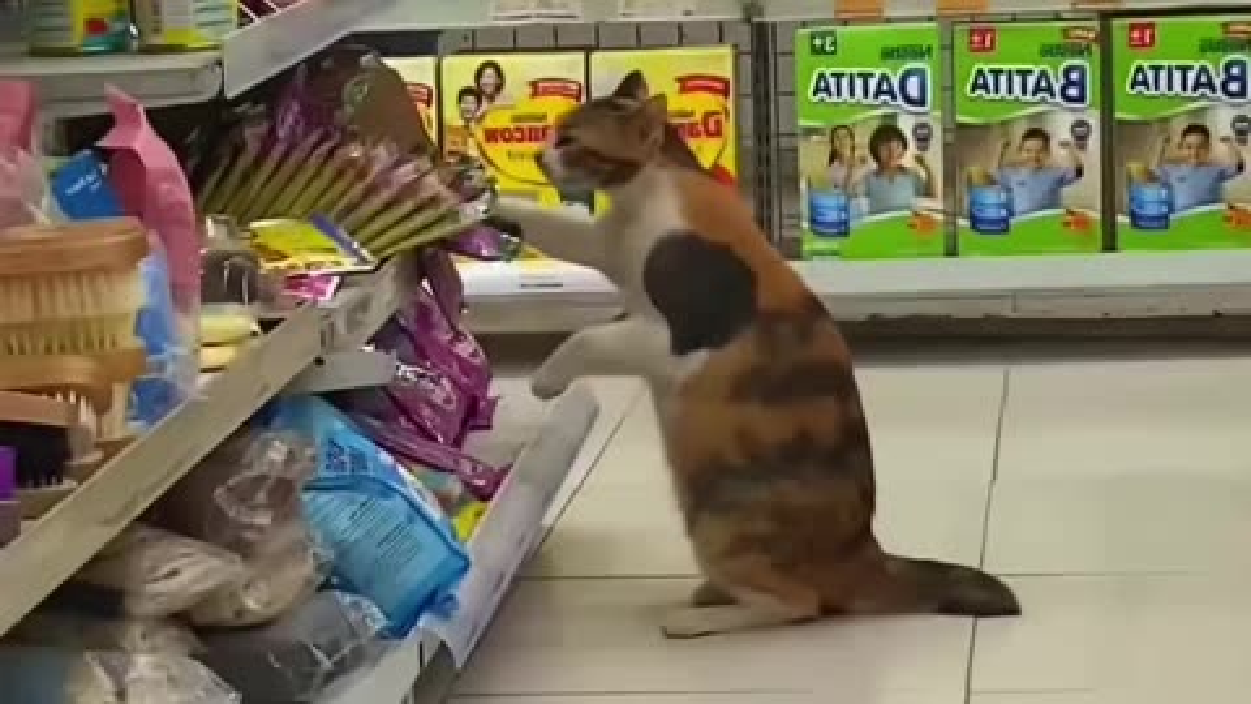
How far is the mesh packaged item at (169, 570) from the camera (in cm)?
226.6
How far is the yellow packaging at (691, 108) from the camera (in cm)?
482.0
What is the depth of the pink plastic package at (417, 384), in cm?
336.5
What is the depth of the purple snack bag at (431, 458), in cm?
326.2
